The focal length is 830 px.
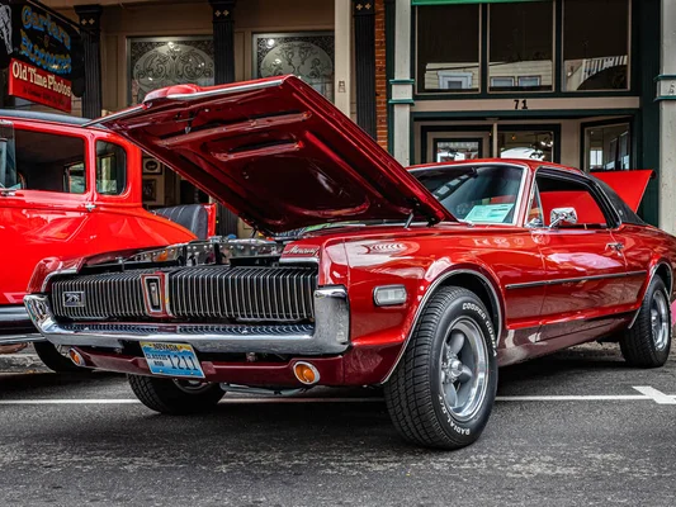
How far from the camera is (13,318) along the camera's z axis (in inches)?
223

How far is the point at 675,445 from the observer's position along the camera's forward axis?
4080 millimetres

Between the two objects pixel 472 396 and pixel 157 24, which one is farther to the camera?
pixel 157 24

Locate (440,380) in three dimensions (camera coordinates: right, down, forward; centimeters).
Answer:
(46, 58, 374)

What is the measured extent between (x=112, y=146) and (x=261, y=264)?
336cm

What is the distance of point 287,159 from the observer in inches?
177

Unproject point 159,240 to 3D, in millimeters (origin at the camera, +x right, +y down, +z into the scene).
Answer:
(-1505, -112, 6997)

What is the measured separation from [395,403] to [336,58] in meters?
7.89

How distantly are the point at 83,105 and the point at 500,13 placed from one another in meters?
6.59

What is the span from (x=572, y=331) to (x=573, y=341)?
0.43ft

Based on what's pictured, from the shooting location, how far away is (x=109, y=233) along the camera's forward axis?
659cm

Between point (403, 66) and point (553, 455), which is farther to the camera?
point (403, 66)

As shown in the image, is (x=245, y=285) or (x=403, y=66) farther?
(x=403, y=66)

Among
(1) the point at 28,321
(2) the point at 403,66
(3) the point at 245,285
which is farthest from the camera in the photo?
(2) the point at 403,66

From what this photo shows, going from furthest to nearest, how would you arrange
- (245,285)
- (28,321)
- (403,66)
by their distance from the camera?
(403,66), (28,321), (245,285)

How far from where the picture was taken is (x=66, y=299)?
14.2 ft

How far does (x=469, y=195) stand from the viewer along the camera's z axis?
5.11 m

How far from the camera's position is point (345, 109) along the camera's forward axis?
11132 mm

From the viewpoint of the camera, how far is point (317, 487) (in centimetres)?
345

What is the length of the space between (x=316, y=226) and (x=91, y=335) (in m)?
1.71

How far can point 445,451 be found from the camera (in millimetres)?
3945

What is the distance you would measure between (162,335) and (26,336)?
2.30 m

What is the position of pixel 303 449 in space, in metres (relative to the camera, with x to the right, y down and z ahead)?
(-0.17, 0.97, 4.10)
